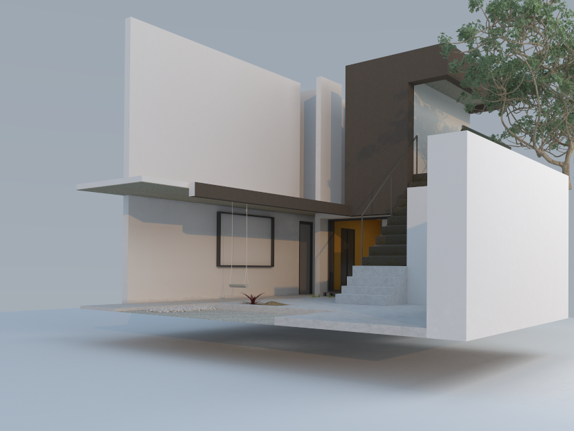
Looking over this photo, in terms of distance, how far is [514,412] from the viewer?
599 centimetres

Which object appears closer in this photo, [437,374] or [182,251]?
[437,374]

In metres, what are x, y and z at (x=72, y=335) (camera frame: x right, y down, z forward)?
(-4.43, 2.48, 12.61)

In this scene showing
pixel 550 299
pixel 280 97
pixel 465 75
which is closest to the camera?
pixel 550 299

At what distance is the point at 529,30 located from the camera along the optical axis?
11.2 meters

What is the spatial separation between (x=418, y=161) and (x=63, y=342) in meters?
8.83

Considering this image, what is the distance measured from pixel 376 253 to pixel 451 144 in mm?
5862

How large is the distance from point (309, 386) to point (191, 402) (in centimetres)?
157

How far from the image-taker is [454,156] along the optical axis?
6.95 meters

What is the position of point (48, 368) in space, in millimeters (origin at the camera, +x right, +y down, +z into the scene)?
(-3372, 2155, 8591)

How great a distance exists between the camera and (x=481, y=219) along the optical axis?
7.13 meters

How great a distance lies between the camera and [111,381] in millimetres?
7614

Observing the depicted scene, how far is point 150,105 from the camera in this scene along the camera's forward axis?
1305 cm

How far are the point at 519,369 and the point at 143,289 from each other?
7524mm

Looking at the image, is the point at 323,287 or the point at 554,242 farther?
the point at 323,287

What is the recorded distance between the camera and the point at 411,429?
534 centimetres

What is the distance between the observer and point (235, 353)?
10087mm

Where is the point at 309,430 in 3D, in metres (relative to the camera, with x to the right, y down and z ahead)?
(0.20, 1.91, 5.32)

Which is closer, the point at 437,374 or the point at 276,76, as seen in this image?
the point at 437,374

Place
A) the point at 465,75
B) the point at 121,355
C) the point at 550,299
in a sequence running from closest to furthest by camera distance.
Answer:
1. the point at 550,299
2. the point at 121,355
3. the point at 465,75

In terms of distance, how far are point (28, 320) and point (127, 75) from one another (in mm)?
7376

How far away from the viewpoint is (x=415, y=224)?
11.6 m

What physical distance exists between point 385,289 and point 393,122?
16.0 feet
